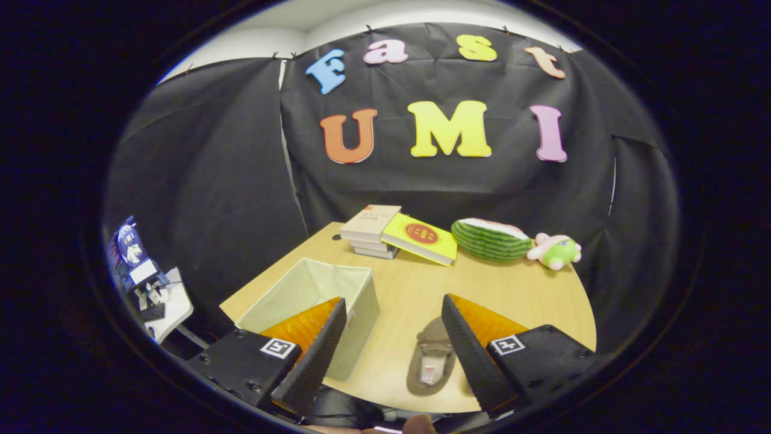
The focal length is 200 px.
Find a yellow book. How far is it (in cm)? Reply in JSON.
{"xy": [421, 237], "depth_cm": 69.8}
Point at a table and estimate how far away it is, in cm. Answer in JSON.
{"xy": [421, 290], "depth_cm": 54.2}
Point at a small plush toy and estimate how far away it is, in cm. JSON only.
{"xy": [557, 250], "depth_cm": 47.3}
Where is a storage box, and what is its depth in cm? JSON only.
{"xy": [314, 295], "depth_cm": 48.2}
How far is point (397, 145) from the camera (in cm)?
86.3
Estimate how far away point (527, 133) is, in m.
0.63
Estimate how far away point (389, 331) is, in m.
0.41
